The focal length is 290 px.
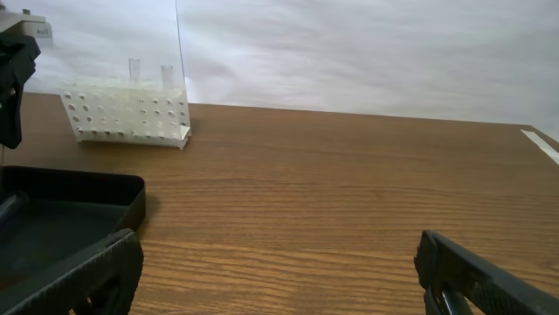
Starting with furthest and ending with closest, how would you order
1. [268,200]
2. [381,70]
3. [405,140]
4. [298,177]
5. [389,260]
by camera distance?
[381,70]
[405,140]
[298,177]
[268,200]
[389,260]

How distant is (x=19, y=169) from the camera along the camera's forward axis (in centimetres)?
32.4

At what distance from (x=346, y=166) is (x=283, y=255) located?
0.20m

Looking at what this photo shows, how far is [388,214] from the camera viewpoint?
36.4 cm

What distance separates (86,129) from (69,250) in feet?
0.79

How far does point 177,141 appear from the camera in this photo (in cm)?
45.8

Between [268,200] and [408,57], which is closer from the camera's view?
[268,200]

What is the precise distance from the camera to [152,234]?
312mm

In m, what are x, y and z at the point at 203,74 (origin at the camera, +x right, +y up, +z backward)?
(-0.159, 0.177, -0.588)

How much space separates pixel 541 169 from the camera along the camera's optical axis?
484 mm

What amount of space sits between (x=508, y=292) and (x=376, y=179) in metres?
0.38

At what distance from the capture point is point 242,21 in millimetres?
531

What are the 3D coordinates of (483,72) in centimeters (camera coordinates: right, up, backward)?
(41.1, 17.8, -57.0)

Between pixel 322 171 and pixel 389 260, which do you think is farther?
pixel 322 171

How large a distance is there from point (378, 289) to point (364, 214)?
0.340 ft

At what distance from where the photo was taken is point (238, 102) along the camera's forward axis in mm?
620

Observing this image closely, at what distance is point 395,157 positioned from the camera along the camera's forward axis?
486 millimetres

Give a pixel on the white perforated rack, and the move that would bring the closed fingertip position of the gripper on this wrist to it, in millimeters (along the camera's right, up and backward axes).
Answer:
(127, 114), offset (-236, 100, -340)
